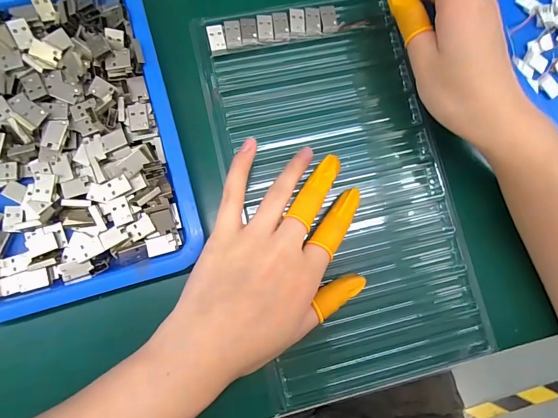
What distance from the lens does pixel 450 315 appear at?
0.821 feet

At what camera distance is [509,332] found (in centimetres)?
25.0

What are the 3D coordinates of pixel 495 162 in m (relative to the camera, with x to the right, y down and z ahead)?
(0.142, -0.030, 0.224)

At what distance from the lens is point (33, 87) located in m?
0.232

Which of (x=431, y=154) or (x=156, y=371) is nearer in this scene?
(x=156, y=371)

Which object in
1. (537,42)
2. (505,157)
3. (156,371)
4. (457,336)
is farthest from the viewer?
(537,42)

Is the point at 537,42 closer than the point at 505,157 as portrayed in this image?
No

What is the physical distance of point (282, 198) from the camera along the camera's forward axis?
21.5 centimetres

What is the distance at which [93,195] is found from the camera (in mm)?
224

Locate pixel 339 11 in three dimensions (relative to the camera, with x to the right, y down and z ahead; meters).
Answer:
(0.052, -0.171, 0.295)

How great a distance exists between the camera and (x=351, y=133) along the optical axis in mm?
269

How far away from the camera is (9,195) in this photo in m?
0.229

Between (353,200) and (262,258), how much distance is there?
0.081 metres

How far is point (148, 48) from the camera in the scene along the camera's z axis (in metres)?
0.234

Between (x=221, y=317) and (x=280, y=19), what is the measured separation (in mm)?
220

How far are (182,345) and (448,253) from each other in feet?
0.642

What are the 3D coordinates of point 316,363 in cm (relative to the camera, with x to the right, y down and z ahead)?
(2.6, 11.0, 24.1)

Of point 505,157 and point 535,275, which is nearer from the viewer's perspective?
point 505,157

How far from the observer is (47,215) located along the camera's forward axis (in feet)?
0.727

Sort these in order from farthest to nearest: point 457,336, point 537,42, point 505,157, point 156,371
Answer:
point 537,42
point 457,336
point 505,157
point 156,371

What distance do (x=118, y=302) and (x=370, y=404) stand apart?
1.039ft

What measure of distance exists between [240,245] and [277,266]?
0.083 feet

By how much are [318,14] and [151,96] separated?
0.143m
